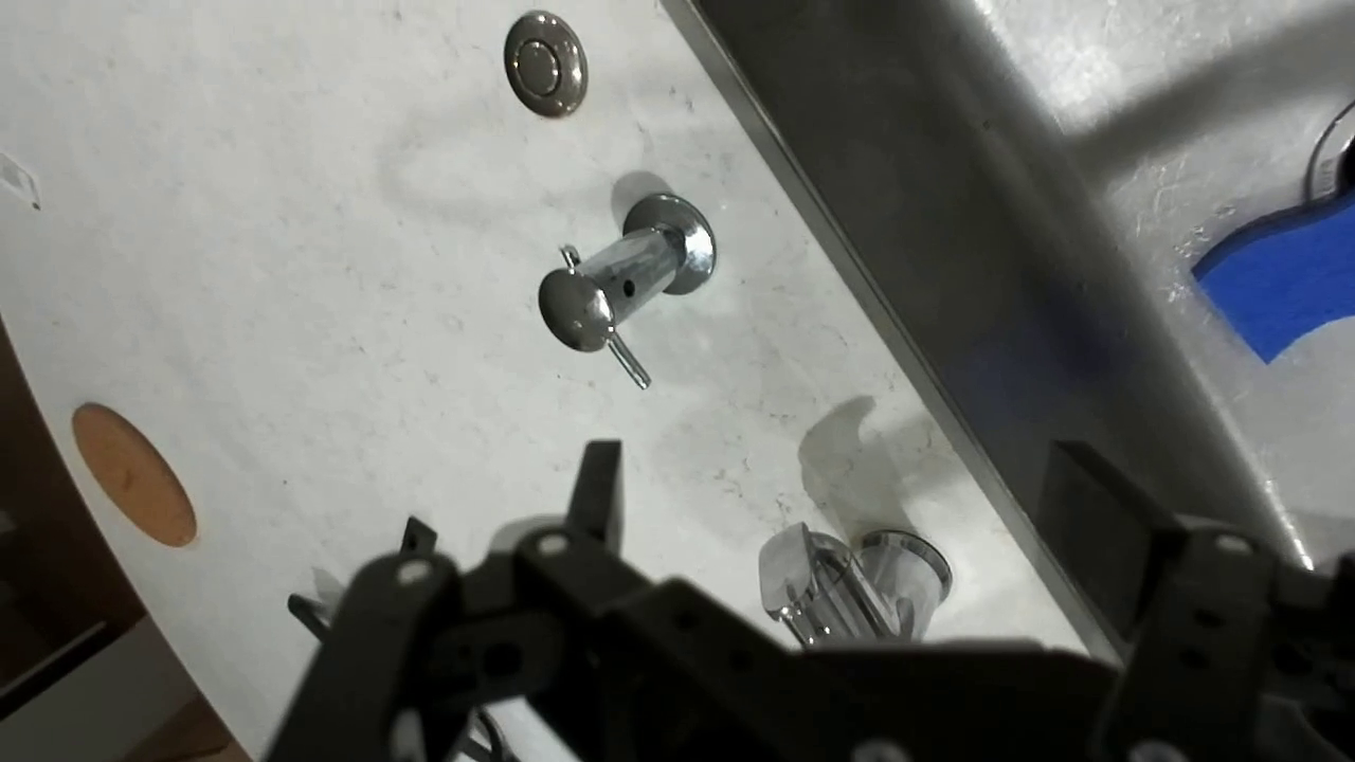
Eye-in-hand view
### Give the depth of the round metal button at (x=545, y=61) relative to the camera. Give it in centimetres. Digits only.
35.8

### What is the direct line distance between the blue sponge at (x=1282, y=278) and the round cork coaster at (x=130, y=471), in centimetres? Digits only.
103.9

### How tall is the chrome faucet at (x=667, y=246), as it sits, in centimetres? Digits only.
8.1

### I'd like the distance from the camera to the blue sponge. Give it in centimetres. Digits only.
44.5

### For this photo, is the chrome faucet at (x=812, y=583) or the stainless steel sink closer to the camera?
chrome faucet

